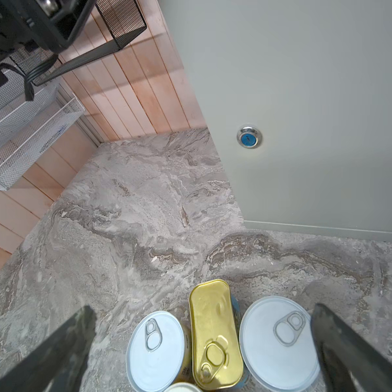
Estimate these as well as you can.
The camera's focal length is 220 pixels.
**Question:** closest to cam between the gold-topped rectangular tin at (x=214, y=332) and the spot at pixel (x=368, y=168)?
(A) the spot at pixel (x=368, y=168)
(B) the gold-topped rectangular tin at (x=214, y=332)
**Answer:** A

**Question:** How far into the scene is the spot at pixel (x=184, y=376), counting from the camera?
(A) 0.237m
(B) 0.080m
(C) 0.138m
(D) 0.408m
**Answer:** A

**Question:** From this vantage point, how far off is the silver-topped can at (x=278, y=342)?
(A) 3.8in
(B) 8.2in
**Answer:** B

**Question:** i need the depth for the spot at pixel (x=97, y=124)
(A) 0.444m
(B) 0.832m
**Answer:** B

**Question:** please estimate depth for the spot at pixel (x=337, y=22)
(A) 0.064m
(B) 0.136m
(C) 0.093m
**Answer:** B

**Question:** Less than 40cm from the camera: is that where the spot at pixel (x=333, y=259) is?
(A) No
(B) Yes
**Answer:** B

